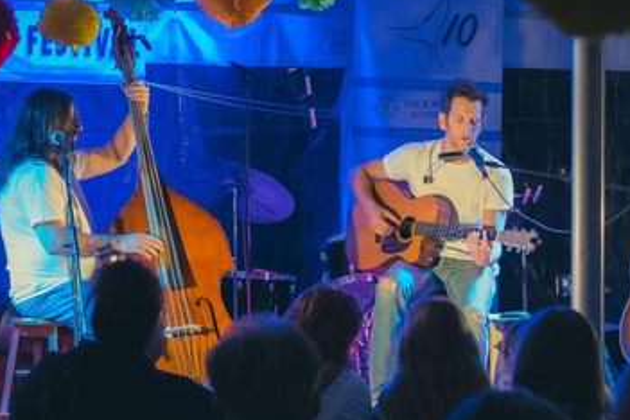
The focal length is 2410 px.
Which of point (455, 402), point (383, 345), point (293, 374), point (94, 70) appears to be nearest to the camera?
point (293, 374)

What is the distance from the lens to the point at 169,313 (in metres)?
11.5

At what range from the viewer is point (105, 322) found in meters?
6.49

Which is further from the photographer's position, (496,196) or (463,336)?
(496,196)

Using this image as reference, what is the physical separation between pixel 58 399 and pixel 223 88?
35.9 ft

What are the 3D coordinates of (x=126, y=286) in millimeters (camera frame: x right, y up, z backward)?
(-516, -209, -6576)

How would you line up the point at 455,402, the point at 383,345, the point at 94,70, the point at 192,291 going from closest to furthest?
1. the point at 455,402
2. the point at 192,291
3. the point at 383,345
4. the point at 94,70

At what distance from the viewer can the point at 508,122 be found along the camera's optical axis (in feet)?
61.1

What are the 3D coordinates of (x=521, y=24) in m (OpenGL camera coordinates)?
(1.54, 1.39, -18.06)

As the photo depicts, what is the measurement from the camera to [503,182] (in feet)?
47.6

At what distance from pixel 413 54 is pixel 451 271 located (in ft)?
9.74

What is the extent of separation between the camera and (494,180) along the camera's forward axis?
1447 centimetres

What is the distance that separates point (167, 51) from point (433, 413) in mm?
10142

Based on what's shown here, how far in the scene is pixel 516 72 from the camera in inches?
729

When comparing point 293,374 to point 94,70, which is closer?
point 293,374

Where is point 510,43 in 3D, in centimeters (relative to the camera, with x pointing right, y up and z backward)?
(146, 124, -1806)

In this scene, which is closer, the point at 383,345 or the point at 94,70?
the point at 383,345

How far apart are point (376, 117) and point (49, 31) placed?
306 inches

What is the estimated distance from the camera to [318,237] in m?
17.6

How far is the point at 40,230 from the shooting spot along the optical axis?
11.9 m

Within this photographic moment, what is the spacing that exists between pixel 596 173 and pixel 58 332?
3.54 meters

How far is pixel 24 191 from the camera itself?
39.1 ft

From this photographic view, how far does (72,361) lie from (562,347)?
133 centimetres
